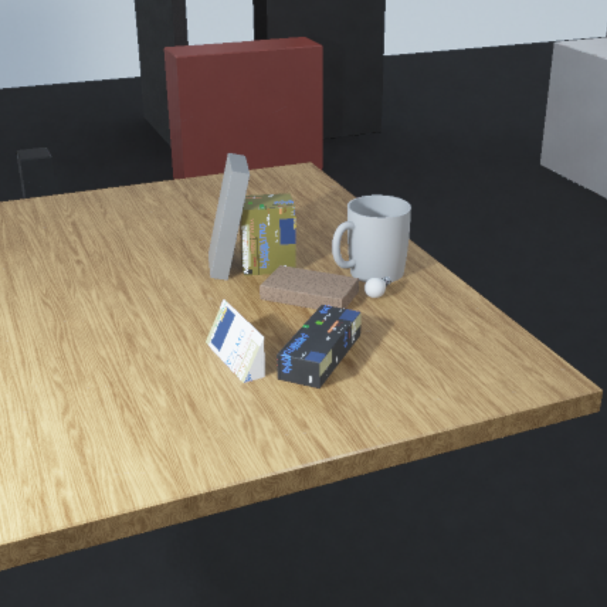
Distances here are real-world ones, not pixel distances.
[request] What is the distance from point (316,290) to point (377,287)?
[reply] 76 mm
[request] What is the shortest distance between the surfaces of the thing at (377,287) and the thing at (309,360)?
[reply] 89 mm
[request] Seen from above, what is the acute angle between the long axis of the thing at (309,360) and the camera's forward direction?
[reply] 23°
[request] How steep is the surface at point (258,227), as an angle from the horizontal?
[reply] 90°
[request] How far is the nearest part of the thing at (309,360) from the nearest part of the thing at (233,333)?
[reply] 15 mm
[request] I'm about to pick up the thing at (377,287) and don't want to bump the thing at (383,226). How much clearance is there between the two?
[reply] 13 mm
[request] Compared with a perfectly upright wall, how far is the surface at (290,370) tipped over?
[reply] 0°
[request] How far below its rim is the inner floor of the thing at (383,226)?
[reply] 87 mm
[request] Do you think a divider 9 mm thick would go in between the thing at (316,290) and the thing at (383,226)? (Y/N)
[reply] Y
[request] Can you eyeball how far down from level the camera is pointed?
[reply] 27°
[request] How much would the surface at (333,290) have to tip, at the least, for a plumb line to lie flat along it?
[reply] 89°
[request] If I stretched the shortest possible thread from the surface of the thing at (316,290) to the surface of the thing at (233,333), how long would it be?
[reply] 101 mm
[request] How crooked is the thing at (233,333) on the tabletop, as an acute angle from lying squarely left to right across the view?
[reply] 61°
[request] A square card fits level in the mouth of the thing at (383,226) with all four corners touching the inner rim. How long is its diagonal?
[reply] 77 mm
